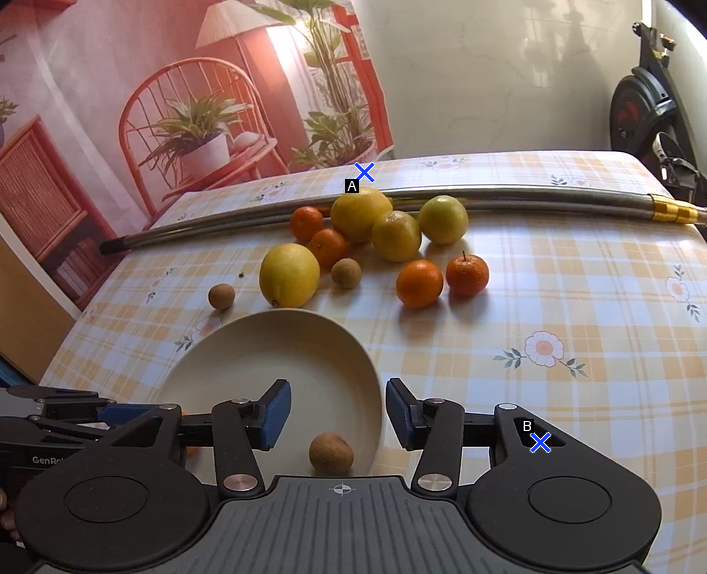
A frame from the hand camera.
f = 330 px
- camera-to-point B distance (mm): 69
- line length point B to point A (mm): 460
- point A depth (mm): 463
